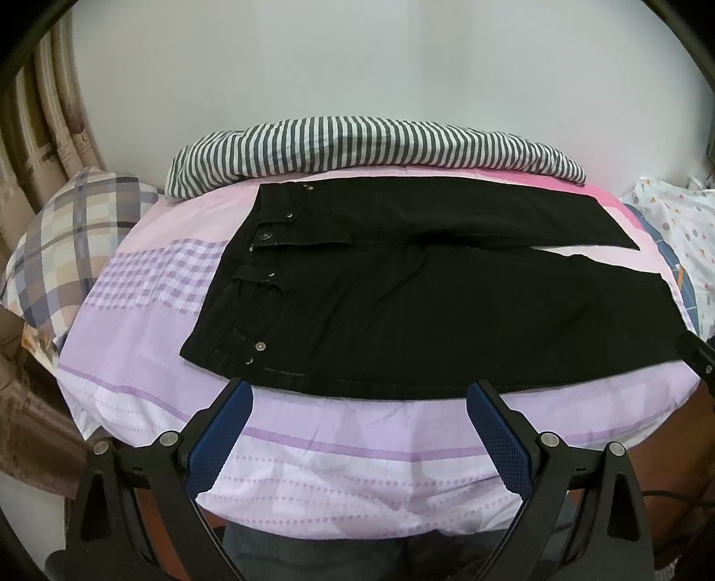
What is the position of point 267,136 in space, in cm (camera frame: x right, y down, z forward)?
(-17.0, -31.5, 43.0)

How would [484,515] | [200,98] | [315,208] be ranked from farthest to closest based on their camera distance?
[200,98]
[315,208]
[484,515]

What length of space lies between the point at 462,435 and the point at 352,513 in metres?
0.105

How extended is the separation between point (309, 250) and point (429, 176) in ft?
0.927

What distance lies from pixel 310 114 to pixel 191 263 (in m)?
0.455

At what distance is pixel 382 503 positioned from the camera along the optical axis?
0.530 feet

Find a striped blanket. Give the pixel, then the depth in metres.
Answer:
(357, 148), 0.448 metres

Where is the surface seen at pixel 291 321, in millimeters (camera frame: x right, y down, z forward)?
(-65, 16, 263)

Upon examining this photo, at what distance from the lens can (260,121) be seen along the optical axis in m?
0.538

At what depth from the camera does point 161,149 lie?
0.547m

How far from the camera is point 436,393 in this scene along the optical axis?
0.216 metres

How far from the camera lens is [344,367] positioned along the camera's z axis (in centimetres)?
23.3

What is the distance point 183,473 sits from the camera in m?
0.054

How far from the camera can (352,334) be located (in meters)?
0.254

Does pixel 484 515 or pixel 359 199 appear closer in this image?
pixel 484 515

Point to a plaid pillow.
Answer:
(67, 241)

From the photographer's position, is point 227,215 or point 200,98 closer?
point 227,215

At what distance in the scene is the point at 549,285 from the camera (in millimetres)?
285

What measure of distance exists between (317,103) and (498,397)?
674 mm
